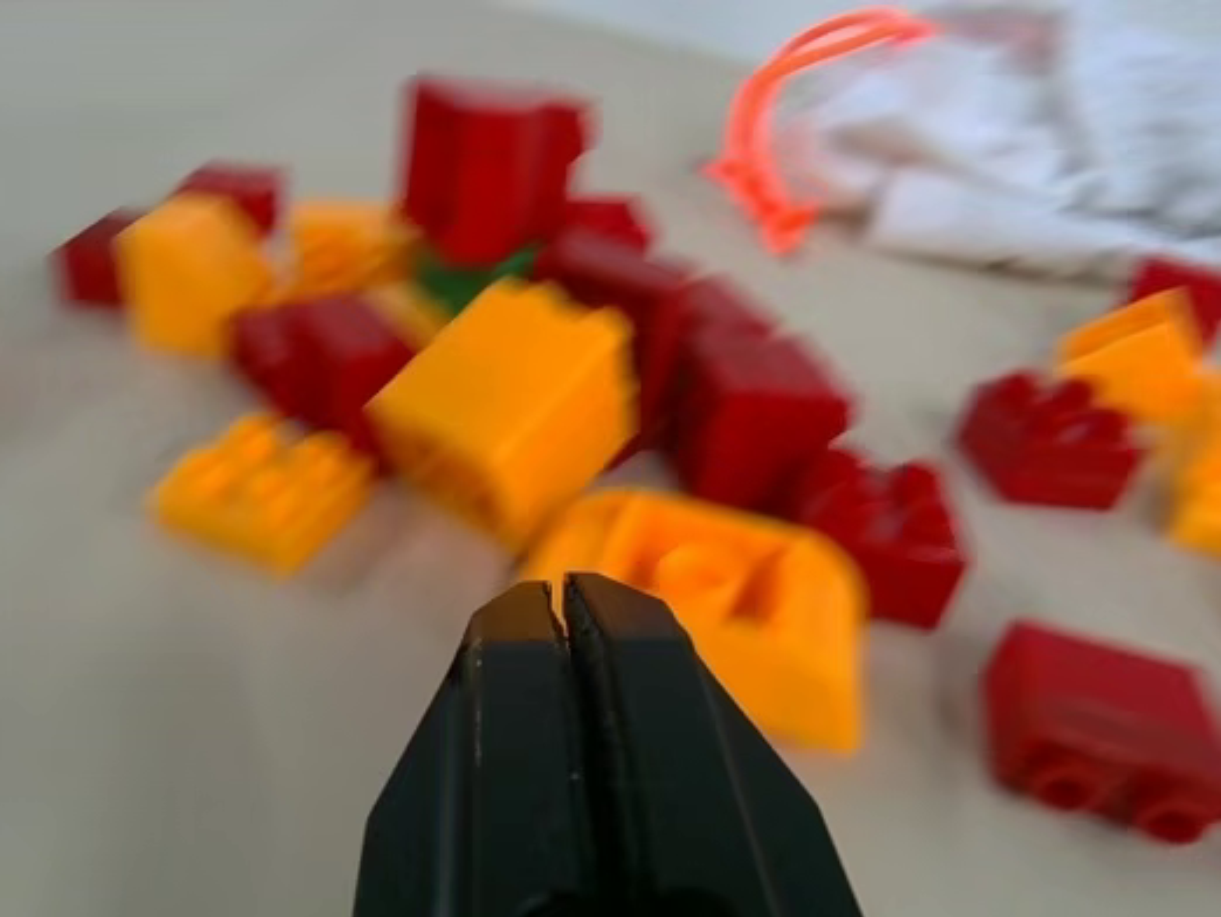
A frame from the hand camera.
(1) For my lab report, what is the width of the yellow brick at (515,408)?
Solution: Around 0.049 m.
(2) Determine the distance from the yellow brick at (515,408) to the white cloth at (1077,141).
Solution: Around 0.341 m.
(3) What's farther from the viewpoint: the white cloth or the yellow brick at (515,408)?
Solution: The white cloth.
